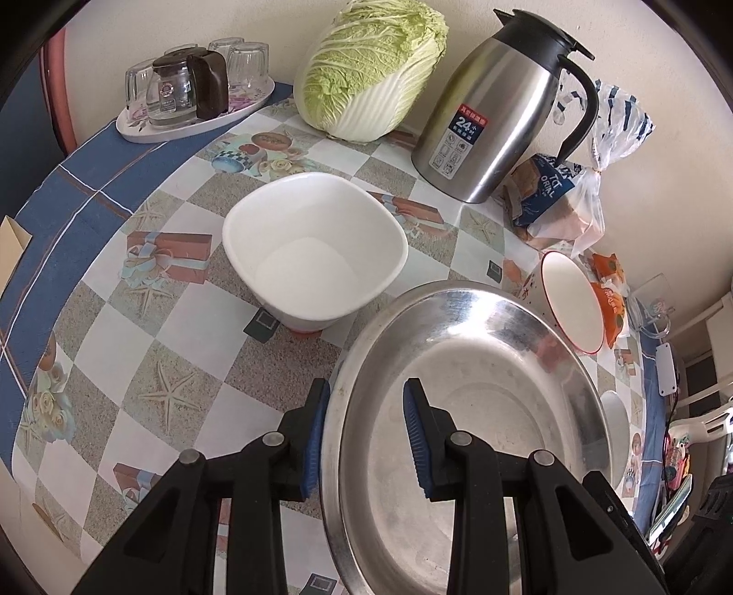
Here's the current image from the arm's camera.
distance camera the point at (x=160, y=308)
Answer:
Around 0.176 meters.
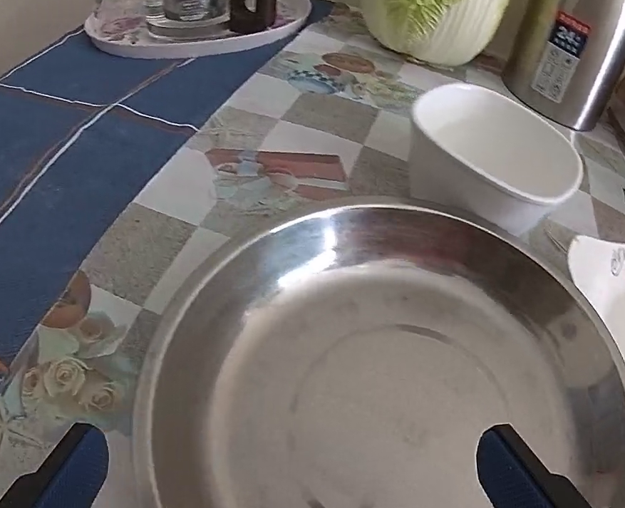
distance camera the point at (x=116, y=51)
Answer:
Around 0.393 meters.
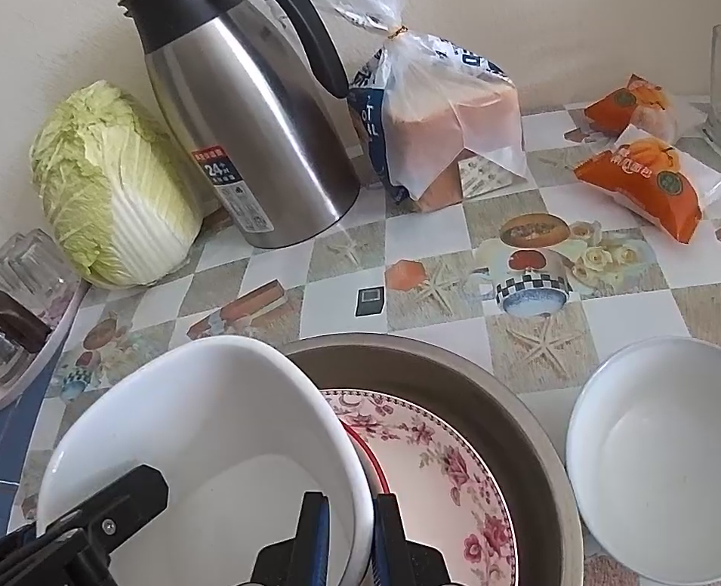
distance camera the point at (x=48, y=358)
Answer:
Around 0.459 meters.
